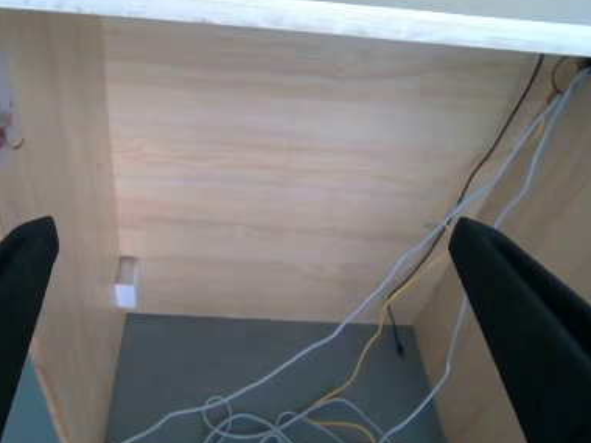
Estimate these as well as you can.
<question>camera to the point at (x=258, y=403) distance pls
I need it in cm. Digits only.</question>
<answer>120.7</answer>
<question>I need to know if the point at (x=395, y=136) is closer than 260 cm to the camera. Yes or no?</question>
<answer>yes</answer>
<question>How much distance separates the camera from the point at (x=28, y=28) in cm? Digits only.</question>
<answer>46.7</answer>
<question>which one closer to camera, the point at (x=64, y=148) or the point at (x=366, y=305)?</question>
<answer>point at (x=64, y=148)</answer>
